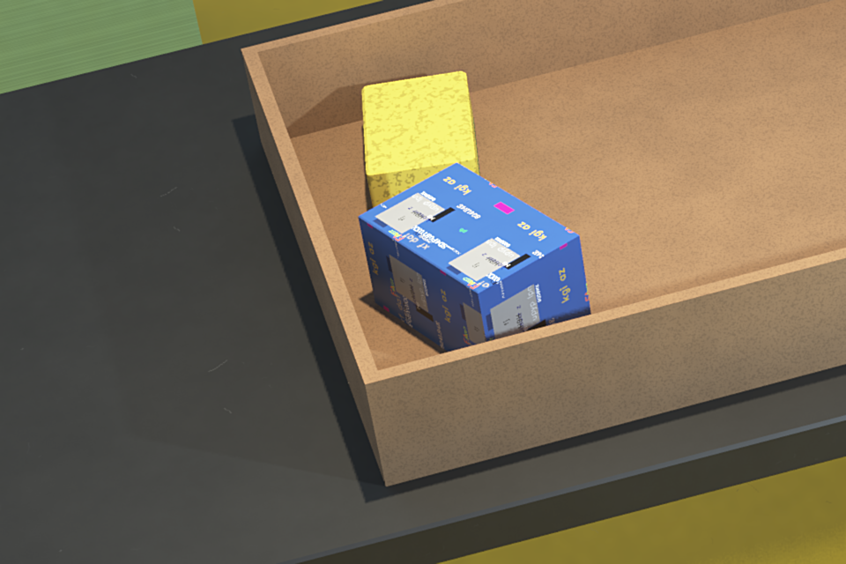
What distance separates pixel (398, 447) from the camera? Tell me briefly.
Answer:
It's 1.76 m away.
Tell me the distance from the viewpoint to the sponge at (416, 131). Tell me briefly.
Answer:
Roughly 2.00 m from the viewpoint.
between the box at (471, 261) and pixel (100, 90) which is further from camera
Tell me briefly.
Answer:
It would be pixel (100, 90).
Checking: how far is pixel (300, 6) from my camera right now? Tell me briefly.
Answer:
Maybe 3.73 m.
